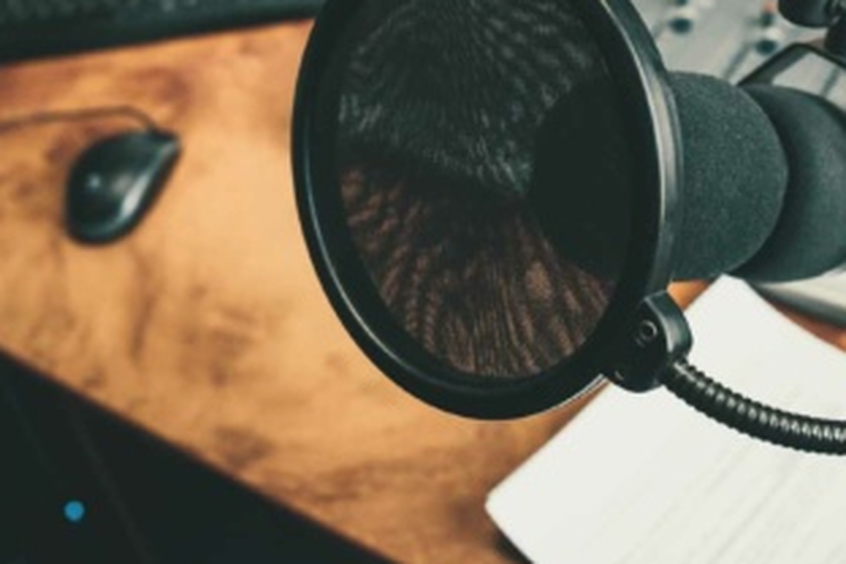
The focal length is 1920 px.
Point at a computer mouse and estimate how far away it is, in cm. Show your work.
Position in the image: (117, 183)
Endpoints: (69, 234), (164, 131)
Size in the image = √((164 - 69)² + (234 - 131)²) = 140 px
Actual size ≈ 9.3 cm
Distance from the camera = focal length × actual size / size in the image = 1920 × 9.3 / 140 = 127.5 cm
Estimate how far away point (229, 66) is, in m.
1.444
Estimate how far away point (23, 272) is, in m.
1.236
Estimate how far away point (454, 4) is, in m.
0.851
